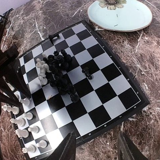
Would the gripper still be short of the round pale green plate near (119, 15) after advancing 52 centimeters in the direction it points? Nope
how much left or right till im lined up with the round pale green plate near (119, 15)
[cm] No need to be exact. right by 7
